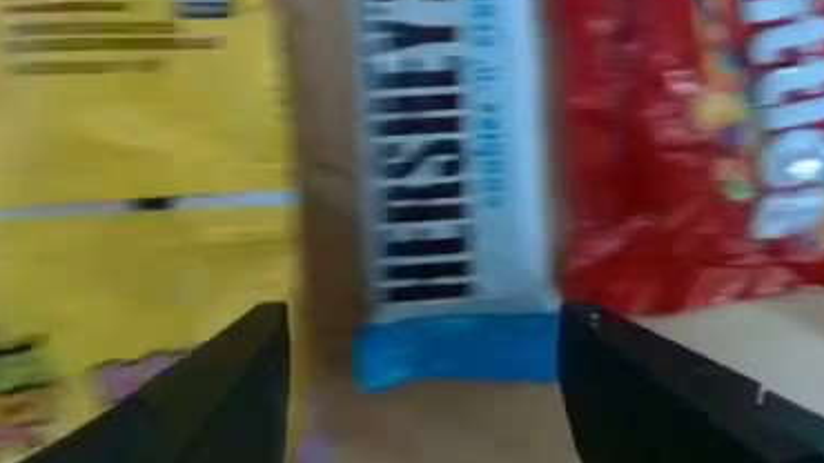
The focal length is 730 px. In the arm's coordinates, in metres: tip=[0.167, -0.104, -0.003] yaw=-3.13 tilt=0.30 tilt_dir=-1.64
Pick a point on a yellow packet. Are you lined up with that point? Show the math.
Yellow packet: pixel (38, 185)
Spot straight below the gripper: (431, 320)
Error right in the picture ≈ -0.060 m
Error up in the picture ≈ 0.022 m
Picture right, in the arm's axes = (cos(yaw), sin(yaw)) = (cos(-3.13), sin(-3.13)) = (-1.000, -0.012)
Picture up, in the arm's axes = (-sin(yaw), cos(yaw)) = (0.012, -1.000)
Move = error right × picture right + error up × picture up = -0.060 × (-1.000, -0.012) + 0.022 × (0.012, -1.000) = (0.060, -0.021) m
Goal = tip + move = (0.167, -0.104) + (0.060, -0.021) = (0.227, -0.125) m
Distance to move = √(0.060² + (-0.021)²) = 0.064 m
Lined up (within 0.02 m)? 0.064 ≥ 0.02, so no
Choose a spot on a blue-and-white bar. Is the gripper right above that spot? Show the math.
Blue-and-white bar: pixel (442, 141)
Spot straight below the gripper: (431, 320)
Error right in the picture ≈ 0.001 m
Error up in the picture ≈ 0.029 m
Picture right, in the arm's axes = (cos(yaw), sin(yaw)) = (cos(-3.13), sin(-3.13)) = (-1.000, -0.012)
Picture up, in the arm's axes = (-sin(yaw), cos(yaw)) = (0.012, -1.000)
Move = error right × picture right + error up × picture up = 0.001 × (-1.000, -0.012) + 0.029 × (0.012, -1.000) = (-0.001, -0.029) m
Goal = tip + move = (0.167, -0.104) + (-0.001, -0.029) = (0.166, -0.133) m
Distance to move = √((-0.001)² + (-0.029)²) = 0.029 m
Lined up (within 0.02 m)? 0.029 ≥ 0.02, so no
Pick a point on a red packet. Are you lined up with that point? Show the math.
Red packet: pixel (764, 50)
Spot straight below the gripper: (431, 320)
Error right in the picture ≈ 0.051 m
Error up in the picture ≈ 0.043 m
Picture right, in the arm's axes = (cos(yaw), sin(yaw)) = (cos(-3.13), sin(-3.13)) = (-1.000, -0.012)
Picture up, in the arm's axes = (-sin(yaw), cos(yaw)) = (0.012, -1.000)
Move = error right × picture right + error up × picture up = 0.051 × (-1.000, -0.012) + 0.043 × (0.012, -1.000) = (-0.050, -0.044) m
Goal = tip + move = (0.167, -0.104) + (-0.050, -0.044) = (0.117, -0.148) m
Distance to move = √((-0.050)² + (-0.044)²) = 0.067 m
Lined up (within 0.02 m)? 0.067 ≥ 0.02, so no
